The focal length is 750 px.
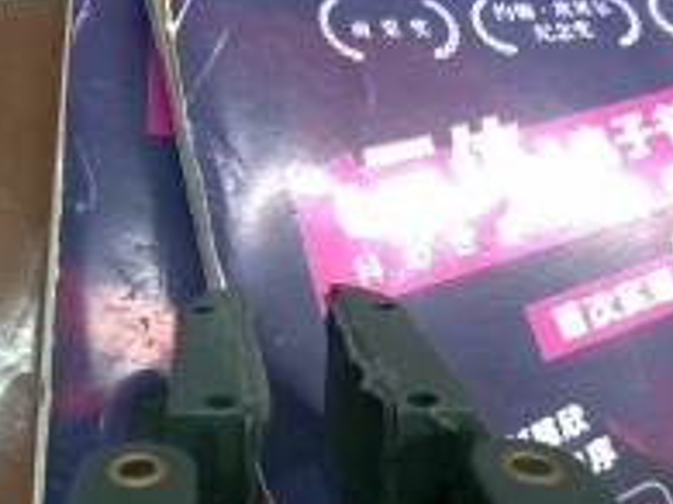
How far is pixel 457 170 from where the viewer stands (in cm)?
13.1

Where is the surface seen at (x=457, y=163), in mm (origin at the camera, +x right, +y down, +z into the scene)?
(20, -15, 132)

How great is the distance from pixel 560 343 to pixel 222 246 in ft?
0.18

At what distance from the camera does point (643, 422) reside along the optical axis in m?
0.12

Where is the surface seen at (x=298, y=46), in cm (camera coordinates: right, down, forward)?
(-0.7, -3.4, 12.8)

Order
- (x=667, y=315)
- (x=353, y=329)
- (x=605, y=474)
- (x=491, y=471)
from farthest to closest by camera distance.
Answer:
(x=667, y=315)
(x=605, y=474)
(x=353, y=329)
(x=491, y=471)

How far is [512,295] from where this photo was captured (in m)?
0.12

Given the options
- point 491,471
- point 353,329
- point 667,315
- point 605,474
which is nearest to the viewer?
point 491,471

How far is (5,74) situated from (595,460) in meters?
0.11

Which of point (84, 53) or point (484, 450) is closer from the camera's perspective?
point (484, 450)

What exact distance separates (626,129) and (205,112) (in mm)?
89

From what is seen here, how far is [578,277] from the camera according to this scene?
131 millimetres

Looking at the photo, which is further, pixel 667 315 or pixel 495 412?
pixel 667 315

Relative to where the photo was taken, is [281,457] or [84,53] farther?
[84,53]

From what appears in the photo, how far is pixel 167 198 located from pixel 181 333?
1.04 inches

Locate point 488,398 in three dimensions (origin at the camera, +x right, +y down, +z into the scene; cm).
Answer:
(2.1, 2.1, 10.8)

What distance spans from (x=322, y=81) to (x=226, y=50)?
17 mm

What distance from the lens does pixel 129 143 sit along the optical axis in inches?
4.21

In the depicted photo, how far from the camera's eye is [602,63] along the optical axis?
165 mm

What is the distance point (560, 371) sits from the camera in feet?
0.39

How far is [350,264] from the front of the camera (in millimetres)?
110

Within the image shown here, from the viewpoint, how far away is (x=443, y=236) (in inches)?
4.81
